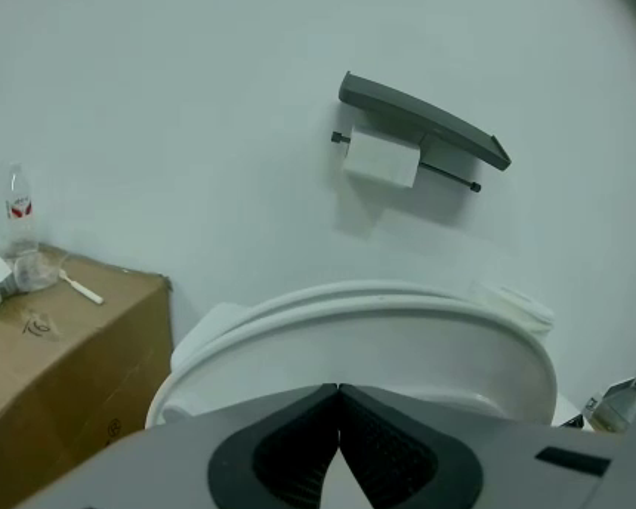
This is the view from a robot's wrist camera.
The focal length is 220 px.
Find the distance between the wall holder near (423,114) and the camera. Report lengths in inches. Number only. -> 10.7
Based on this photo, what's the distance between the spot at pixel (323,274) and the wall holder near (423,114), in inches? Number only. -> 12.1
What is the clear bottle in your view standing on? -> It is standing on top of a cardboard box.
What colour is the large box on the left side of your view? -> The large box is brown.
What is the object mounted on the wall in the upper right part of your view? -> A grey toilet paper holder
